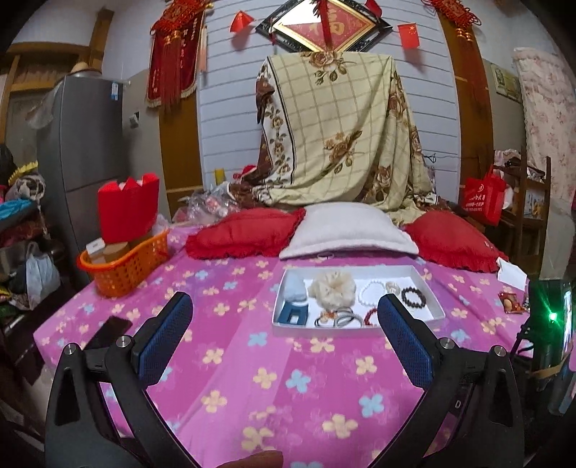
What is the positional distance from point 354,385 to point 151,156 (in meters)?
1.796

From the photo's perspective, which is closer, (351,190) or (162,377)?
(162,377)

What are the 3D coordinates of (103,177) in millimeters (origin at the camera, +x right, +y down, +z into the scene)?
(-1142, -368, 1016)

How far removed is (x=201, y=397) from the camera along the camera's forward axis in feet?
0.822

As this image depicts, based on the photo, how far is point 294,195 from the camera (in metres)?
1.086

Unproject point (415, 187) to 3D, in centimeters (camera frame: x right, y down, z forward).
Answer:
(74.0, -27.6, 108.0)

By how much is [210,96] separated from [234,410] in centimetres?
157.8

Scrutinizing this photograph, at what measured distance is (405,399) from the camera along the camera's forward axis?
219 mm

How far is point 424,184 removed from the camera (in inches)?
41.76

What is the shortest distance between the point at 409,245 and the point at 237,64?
141.8 cm

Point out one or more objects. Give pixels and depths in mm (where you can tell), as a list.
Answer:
- red bracelet (369, 315)
- framed plaque (342, 28)
- flowered cloth (342, 126): 1043 mm
- red bag (484, 194)
- tray (431, 306): 385 mm

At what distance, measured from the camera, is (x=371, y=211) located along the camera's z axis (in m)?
0.715

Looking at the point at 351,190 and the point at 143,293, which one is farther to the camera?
the point at 351,190

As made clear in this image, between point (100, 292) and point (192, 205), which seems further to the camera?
point (192, 205)

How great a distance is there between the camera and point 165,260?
0.653m

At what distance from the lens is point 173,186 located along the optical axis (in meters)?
1.440

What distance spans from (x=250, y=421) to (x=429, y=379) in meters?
0.278

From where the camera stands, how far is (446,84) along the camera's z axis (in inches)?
36.33
